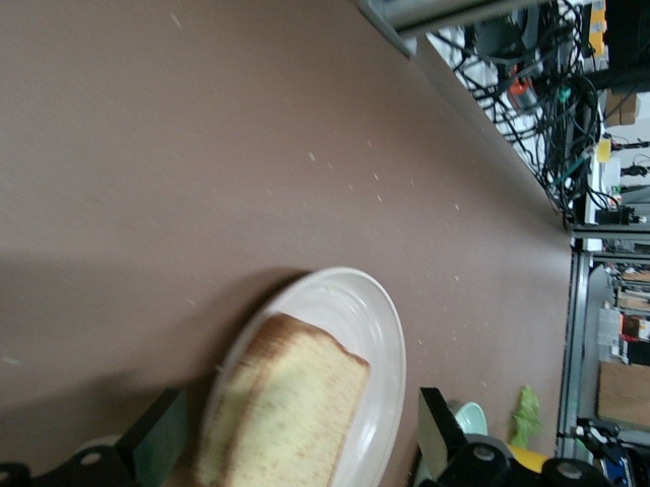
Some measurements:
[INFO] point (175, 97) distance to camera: 0.197 meters
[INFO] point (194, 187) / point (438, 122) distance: 0.320 meters
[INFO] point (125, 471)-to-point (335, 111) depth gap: 0.199 meters
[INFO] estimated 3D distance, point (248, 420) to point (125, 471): 0.089 meters
